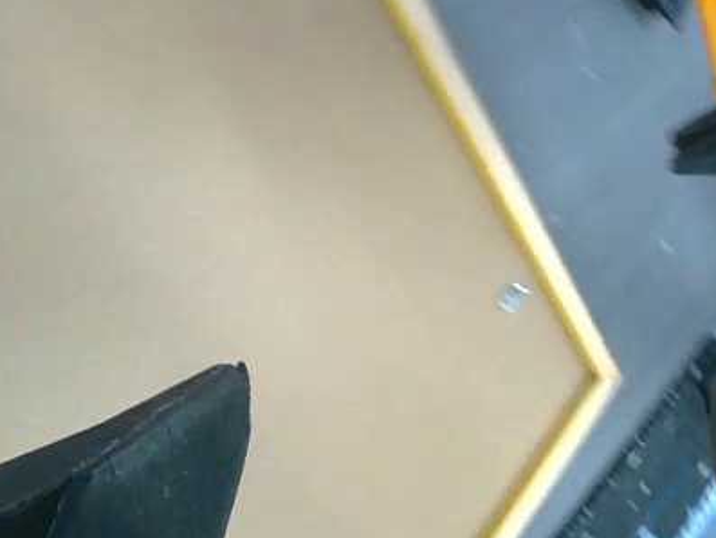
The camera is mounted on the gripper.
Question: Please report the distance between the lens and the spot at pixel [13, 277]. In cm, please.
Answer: 29.0 cm

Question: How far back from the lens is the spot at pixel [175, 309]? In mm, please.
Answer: 323 mm

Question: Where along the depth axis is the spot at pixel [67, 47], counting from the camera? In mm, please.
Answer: 294 mm

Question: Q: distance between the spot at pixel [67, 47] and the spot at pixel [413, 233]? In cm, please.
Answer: 17.3 cm

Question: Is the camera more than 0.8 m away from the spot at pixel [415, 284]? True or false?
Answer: False

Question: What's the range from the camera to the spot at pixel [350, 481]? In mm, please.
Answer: 383 mm

